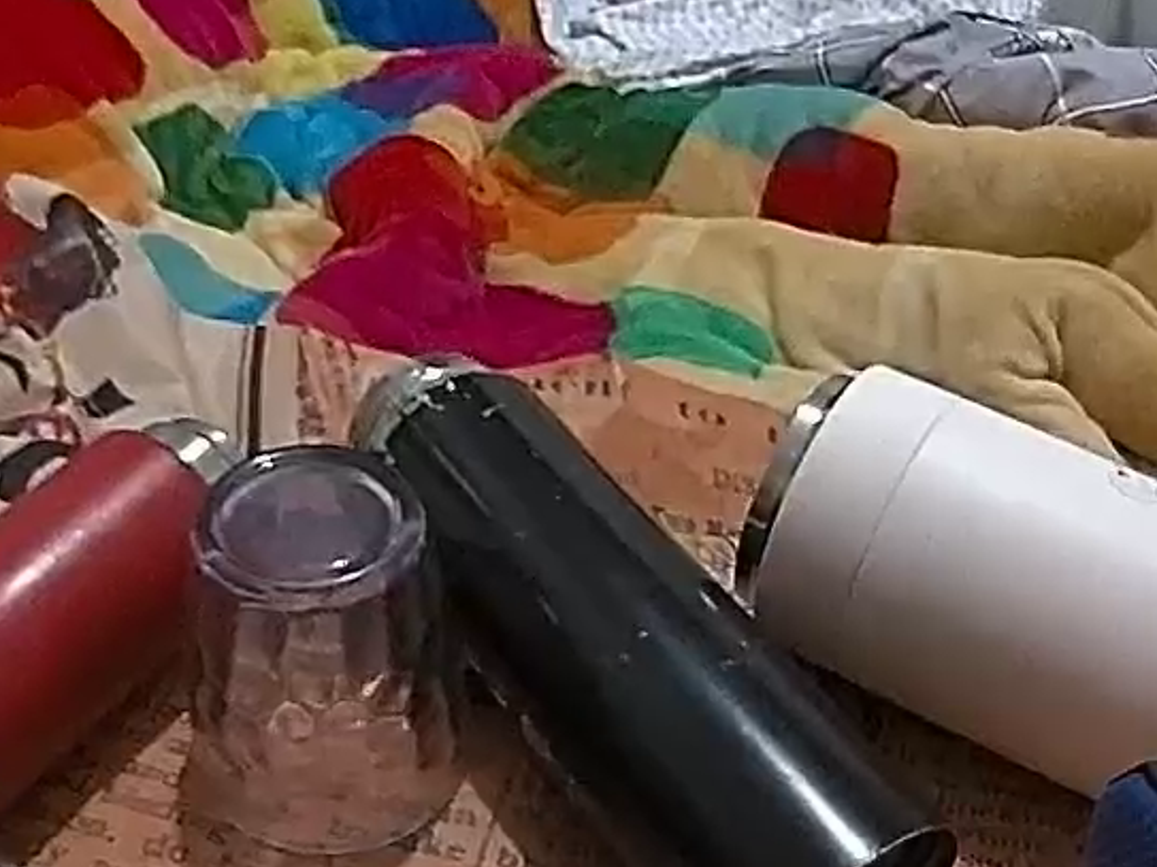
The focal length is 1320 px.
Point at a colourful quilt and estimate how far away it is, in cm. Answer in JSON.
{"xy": [310, 96], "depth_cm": 94.0}
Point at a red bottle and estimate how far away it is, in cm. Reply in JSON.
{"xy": [3, 655], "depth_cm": 29.9}
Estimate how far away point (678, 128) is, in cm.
83.5
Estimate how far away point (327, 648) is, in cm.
28.6
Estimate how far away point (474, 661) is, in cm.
33.3
